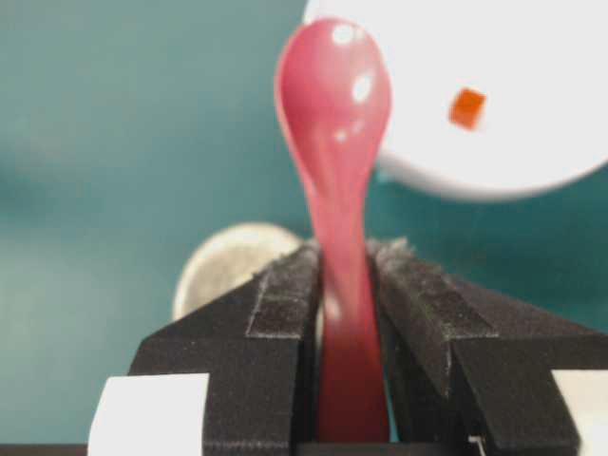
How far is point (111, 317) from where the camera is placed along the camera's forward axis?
294 mm

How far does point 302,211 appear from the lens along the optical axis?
0.322m

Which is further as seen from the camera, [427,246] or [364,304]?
[427,246]

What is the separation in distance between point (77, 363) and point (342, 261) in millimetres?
179

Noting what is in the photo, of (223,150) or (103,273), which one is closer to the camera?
(103,273)

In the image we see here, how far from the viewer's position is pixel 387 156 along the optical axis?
253 mm

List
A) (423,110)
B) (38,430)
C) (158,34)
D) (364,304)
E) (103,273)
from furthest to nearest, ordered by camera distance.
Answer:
(158,34), (423,110), (103,273), (38,430), (364,304)

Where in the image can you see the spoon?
(332, 114)

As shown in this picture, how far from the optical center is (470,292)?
0.109 m

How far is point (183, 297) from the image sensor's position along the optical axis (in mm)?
271

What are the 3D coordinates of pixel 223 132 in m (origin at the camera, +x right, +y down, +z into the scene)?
(-0.043, -0.058, 0.346)

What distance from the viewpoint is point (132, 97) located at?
35.6cm

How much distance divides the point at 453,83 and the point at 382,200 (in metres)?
0.084

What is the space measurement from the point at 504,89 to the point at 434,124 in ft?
0.154

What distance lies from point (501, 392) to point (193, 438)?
0.038 metres

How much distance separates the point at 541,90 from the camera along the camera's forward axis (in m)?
0.331

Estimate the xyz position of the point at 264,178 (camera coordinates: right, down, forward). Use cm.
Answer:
(-1.9, -3.2, 33.2)

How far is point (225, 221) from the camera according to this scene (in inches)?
12.55
